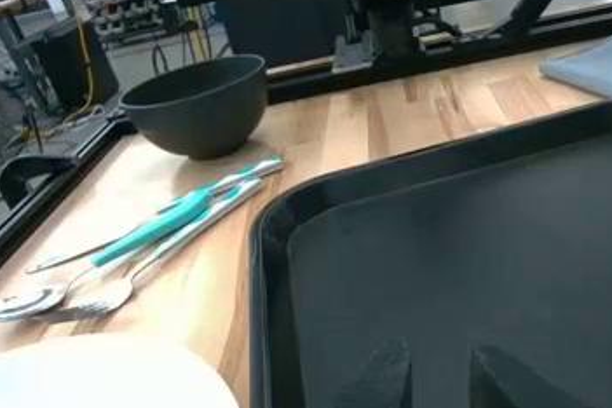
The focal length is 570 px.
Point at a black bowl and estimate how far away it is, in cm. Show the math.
Pixel: (196, 108)
Edge pixels: (134, 126), (265, 97)
Apparent size = sqrt((265 - 134)**2 + (126 - 97)**2) = 134 px
Physical size ~ 13.1 cm
Distance = focal length * physical size / apparent size = 570 * 13.1 / 134 = 55.7 cm
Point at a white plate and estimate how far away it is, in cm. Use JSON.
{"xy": [102, 407], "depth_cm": 31.6}
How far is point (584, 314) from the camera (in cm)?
30.8
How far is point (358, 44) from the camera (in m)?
0.747
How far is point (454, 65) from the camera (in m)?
0.686
